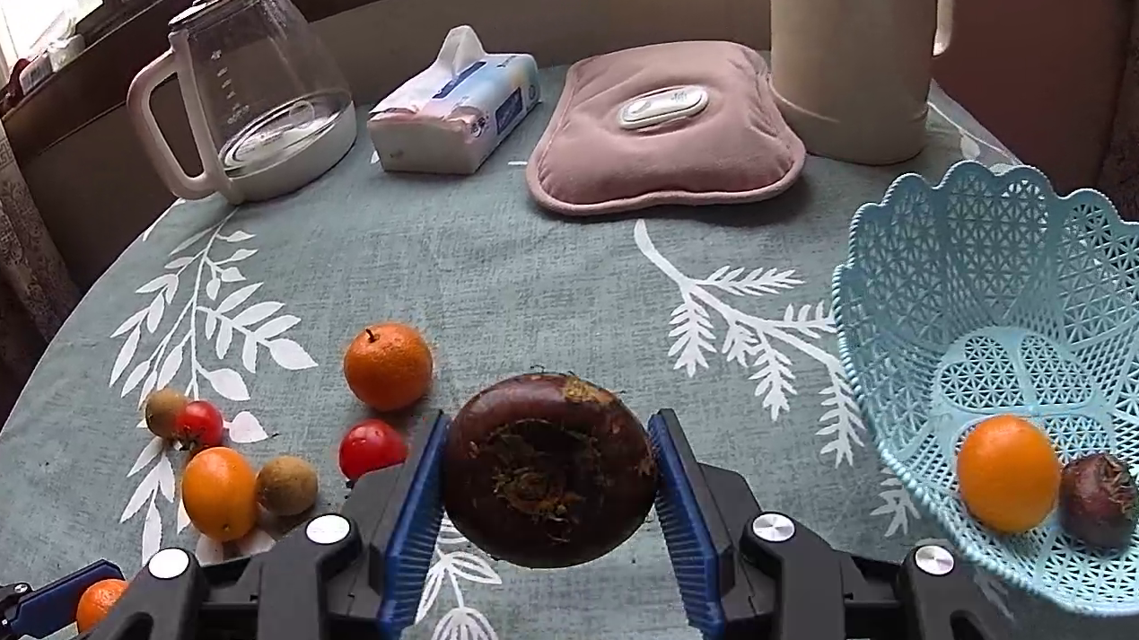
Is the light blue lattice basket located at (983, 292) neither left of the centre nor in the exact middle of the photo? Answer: yes
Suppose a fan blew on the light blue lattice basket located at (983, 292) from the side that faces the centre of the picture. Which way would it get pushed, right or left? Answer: right
